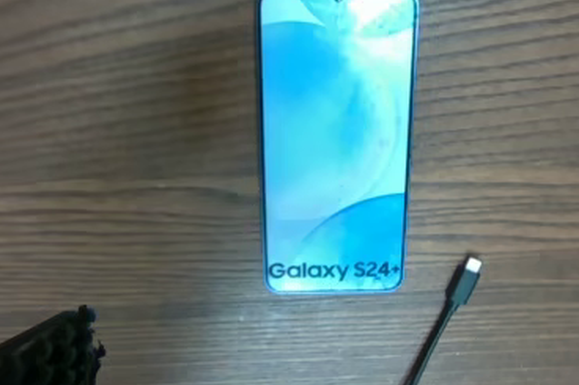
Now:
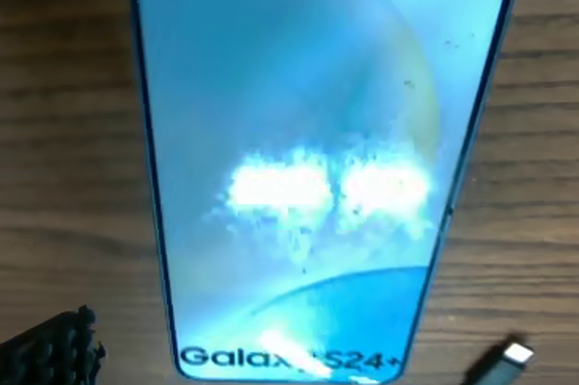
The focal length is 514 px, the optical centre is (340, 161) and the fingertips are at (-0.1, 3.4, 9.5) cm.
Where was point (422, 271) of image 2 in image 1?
[402, 196]
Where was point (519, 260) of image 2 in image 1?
[459, 195]
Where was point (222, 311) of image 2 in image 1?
[293, 234]
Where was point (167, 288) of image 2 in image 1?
[265, 216]
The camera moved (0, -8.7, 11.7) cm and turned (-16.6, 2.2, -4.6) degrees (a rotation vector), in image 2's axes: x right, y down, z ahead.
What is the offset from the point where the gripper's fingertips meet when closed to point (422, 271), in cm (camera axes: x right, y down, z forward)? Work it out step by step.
Match in image 1: (402, 196)
Lens distortion: small
Without the rotation = (402, 196) rotated by (16.6, -2.2, 4.6) degrees = (386, 50)
Parallax in y = 50 - 271 = -221 px
Pixels from centre = 50 - 161 = -111 px
Depth = (focal length * move down - pixels from centre * move ahead) / parallax = (514 * (-8.7) - (-111) * 11.7) / (-221) = (-4471.8 - (-1298.7)) / (-221) = -3173.1 / (-221) = 14.4 cm
Right of the camera = (x - centre x) * depth / focal length = (422 - 340) * 14.4 / 514 = 2.3 cm
Down from the camera = (y - centre y) * depth / focal length = (271 - 161) * 14.4 / 514 = 3.1 cm
Offset = (right, down, depth) - fingertips = (2.3, 3.1, 14.4) - (-0.1, 3.4, 9.5) = (2.4, -0.3, 4.9) cm
Between the fingers? no
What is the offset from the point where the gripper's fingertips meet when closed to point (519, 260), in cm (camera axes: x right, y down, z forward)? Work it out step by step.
Match in image 1: (459, 195)
Lens distortion: small
Without the rotation = (459, 195) rotated by (16.6, -2.2, 4.6) degrees = (443, 53)
Parallax in y = 53 - 260 = -207 px
Pixels from centre = 53 - 161 = -108 px
Depth = (focal length * move down - pixels from centre * move ahead) / parallax = (514 * (-8.7) - (-108) * 11.7) / (-207) = (-4471.8 - (-1263.6)) / (-207) = -3208.2 / (-207) = 15.5 cm
Right of the camera = (x - centre x) * depth / focal length = (519 - 340) * 15.5 / 514 = 5.4 cm
Down from the camera = (y - centre y) * depth / focal length = (260 - 161) * 15.5 / 514 = 3.0 cm
Offset = (right, down, depth) - fingertips = (5.4, 3.0, 15.5) - (-0.1, 3.4, 9.5) = (5.5, -0.4, 6.0) cm
Between the fingers? no
